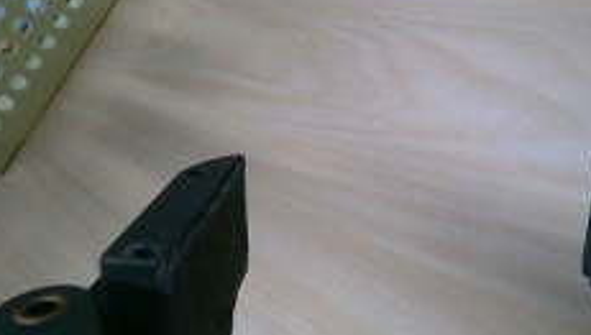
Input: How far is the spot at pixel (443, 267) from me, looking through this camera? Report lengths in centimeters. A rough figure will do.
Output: 15 cm
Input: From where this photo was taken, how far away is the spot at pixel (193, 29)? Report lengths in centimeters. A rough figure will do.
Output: 30 cm
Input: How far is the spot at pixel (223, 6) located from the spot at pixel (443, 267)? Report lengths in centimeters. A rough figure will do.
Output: 19 cm
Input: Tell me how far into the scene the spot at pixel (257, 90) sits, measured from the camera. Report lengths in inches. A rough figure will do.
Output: 9 in
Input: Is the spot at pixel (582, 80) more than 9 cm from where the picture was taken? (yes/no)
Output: yes
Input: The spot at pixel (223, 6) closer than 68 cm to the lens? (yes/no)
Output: yes
